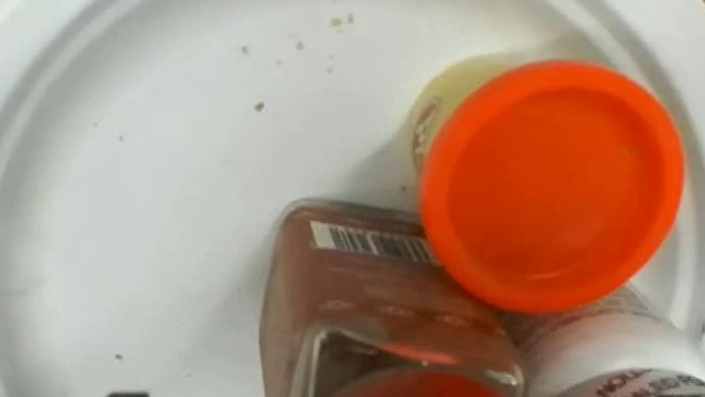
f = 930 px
[INFO] the spot at pixel 241,393 minus the spot at pixel 530,303 depth (millimetres): 62
[INFO] the spot at pixel 252,209 minus the spot at pixel 539,113 depth (millimetres): 55
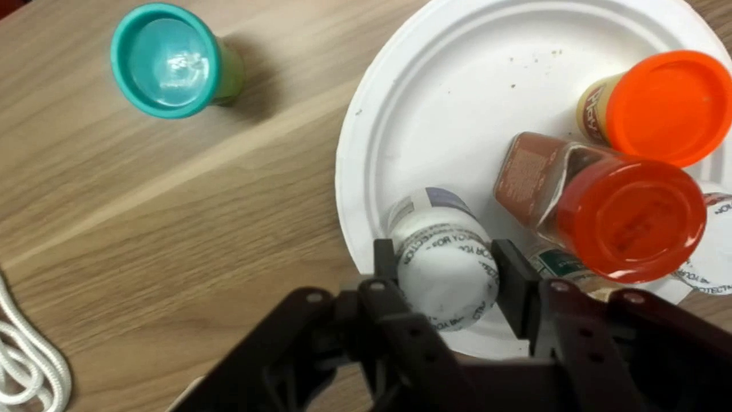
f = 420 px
[INFO] the spot at pixel 54,327 minus the spot at pixel 316,298 depth (millimetres): 179
[INFO] the spot at pixel 66,284 minus the spot at pixel 414,244 depth (millimetres): 132
